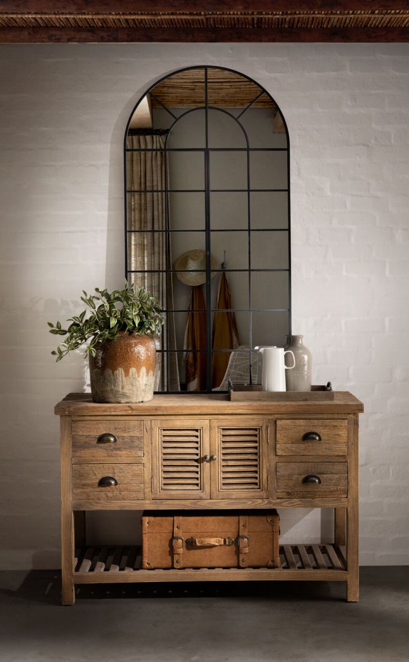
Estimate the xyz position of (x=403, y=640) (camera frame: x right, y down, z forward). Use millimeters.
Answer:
(851, 1321, 2763)

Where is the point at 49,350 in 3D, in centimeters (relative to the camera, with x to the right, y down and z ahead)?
(-86, 11, 358)

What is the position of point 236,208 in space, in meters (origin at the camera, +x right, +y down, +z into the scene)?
(0.18, -0.69, 3.60)

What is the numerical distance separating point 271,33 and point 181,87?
556mm

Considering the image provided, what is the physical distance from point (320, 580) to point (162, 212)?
7.02 feet

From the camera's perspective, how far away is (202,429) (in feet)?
10.0

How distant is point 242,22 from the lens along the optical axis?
11.2ft

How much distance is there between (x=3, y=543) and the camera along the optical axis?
3581 millimetres

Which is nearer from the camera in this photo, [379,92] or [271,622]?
[271,622]

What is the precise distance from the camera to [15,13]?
316cm

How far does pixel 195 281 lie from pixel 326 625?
6.06 ft

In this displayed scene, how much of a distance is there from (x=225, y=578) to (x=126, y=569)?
0.48 metres

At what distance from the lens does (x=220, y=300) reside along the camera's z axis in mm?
3623

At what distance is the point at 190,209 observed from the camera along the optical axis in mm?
3594

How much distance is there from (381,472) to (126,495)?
146 centimetres

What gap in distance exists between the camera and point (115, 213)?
3.55m

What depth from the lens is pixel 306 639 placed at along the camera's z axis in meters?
2.78

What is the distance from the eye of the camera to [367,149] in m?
3.56

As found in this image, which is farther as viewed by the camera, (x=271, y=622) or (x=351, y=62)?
(x=351, y=62)

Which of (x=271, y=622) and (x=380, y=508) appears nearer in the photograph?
(x=271, y=622)

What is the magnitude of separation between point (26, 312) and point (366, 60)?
7.65 feet
